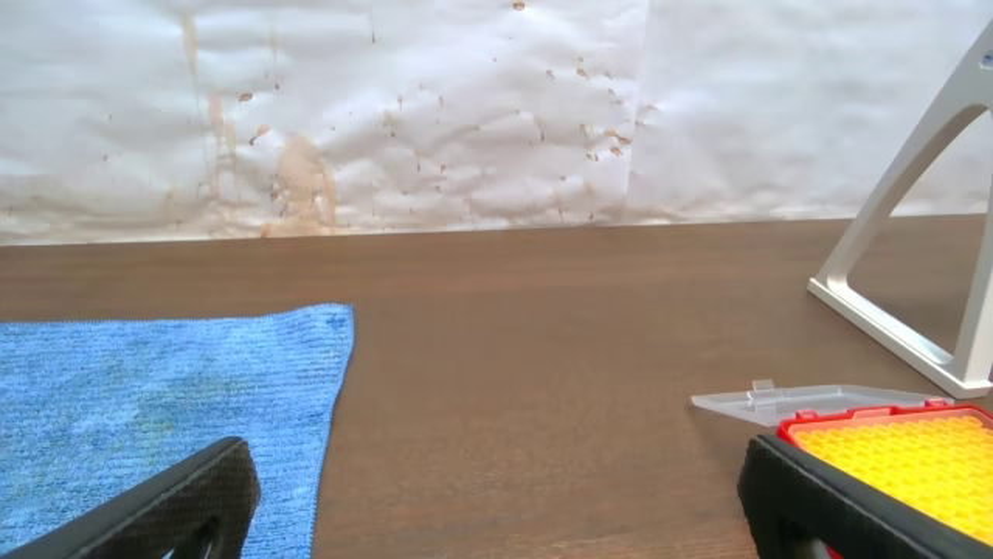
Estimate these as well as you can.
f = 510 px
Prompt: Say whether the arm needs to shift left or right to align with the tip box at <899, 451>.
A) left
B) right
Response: B) right

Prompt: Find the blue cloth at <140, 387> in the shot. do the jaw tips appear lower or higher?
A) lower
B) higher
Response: A) lower

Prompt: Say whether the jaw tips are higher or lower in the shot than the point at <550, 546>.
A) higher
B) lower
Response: A) higher

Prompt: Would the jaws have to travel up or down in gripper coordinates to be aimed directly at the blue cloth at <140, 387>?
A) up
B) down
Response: B) down

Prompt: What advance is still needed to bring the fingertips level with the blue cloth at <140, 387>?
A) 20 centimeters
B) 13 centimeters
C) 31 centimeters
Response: A) 20 centimeters

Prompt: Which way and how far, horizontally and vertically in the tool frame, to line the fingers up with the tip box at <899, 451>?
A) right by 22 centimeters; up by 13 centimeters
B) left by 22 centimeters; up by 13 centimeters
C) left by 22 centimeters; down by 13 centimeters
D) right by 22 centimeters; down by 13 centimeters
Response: D) right by 22 centimeters; down by 13 centimeters

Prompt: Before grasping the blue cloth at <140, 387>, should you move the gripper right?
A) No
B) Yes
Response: A) No

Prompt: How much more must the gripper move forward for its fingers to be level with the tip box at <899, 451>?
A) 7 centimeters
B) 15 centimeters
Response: B) 15 centimeters

